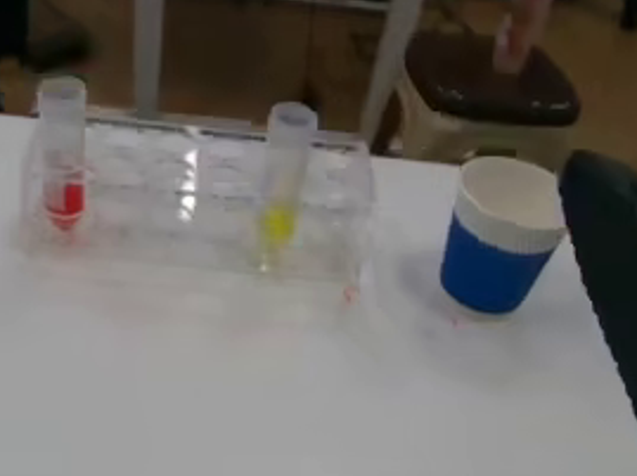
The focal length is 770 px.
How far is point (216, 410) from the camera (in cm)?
45.4
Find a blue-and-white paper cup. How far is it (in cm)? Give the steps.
Position in the image: (510, 221)
Edges: (490, 314), (520, 163)
Apparent span = √((520 - 490)² + (314 - 163)²) = 154 px
True span ≈ 10.4 cm
Distance = focal length · true span / apparent span = 770 · 10.4 / 154 = 52.0 cm
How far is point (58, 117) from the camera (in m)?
0.49
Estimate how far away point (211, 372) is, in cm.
47.6
